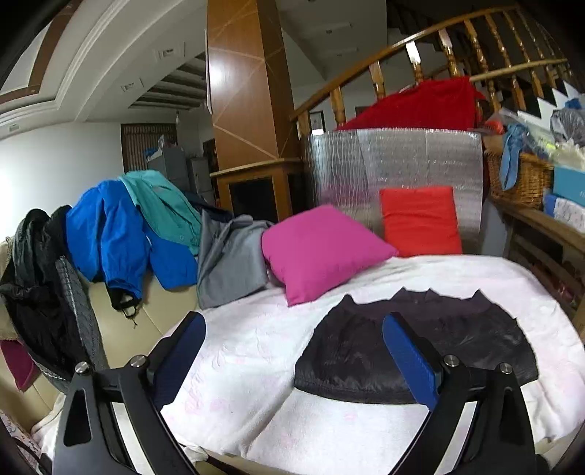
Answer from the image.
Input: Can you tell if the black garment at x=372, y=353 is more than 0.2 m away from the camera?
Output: yes
